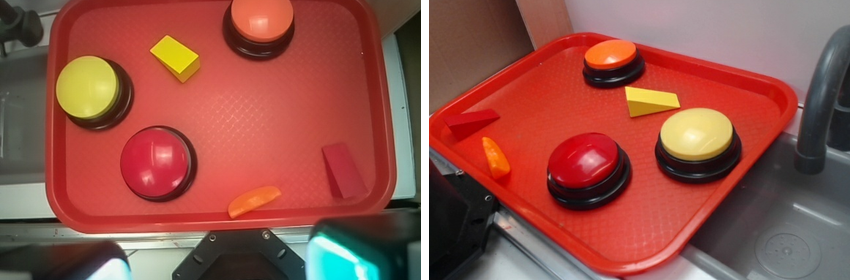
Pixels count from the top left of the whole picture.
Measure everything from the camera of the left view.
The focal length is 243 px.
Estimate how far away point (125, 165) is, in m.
0.259
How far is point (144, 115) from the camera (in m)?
0.297
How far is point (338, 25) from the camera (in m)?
0.307
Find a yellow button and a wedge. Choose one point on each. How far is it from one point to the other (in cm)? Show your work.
Yellow button: at (88, 88), depth ≈ 26.5 cm
Wedge: at (176, 58), depth ≈ 28.5 cm
Gap across the image ≈ 10.5 cm
Depth gap = 28.5 − 26.5 = 2.0 cm
Straight-line distance = √(gap across the image² + depth gap²) = √(10.5² + 2.0²) = 10.7 cm
